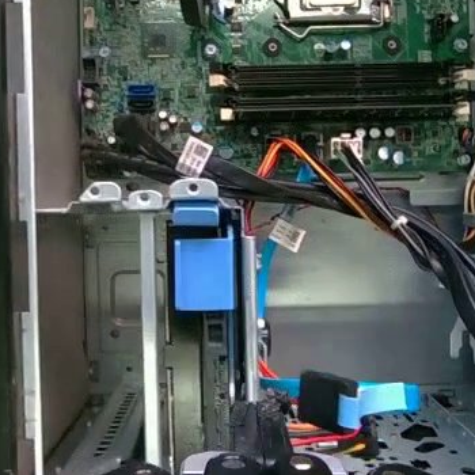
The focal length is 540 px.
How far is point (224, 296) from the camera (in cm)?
19.8
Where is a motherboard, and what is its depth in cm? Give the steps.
Location: (255, 12)
Endpoints: (82, 28), (471, 28)
Size in the image = 471 − 82 = 389 px
Real size ≈ 24.7 cm
Distance from the camera = focal length × real size / size in the image = 540 × 24.7 / 389 = 34.3 cm
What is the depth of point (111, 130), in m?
0.34
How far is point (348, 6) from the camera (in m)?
0.33
